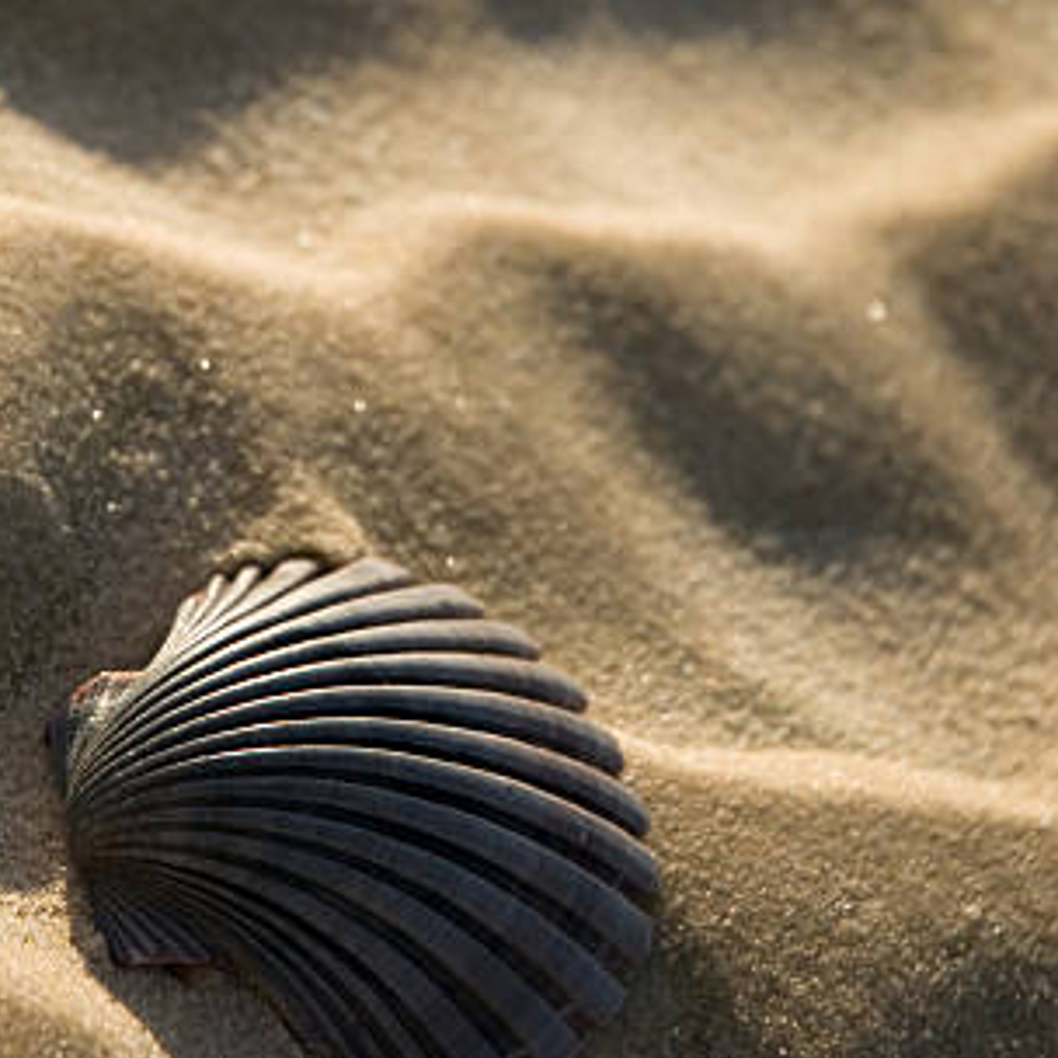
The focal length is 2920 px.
Report the depth value at the scallop shell at x=363, y=823. In centimetres, please. Digits only. Answer: 28.4
Tell me the width of the scallop shell at x=363, y=823 in the real world. In centimetres, please. Digits only. Answer: 5.8
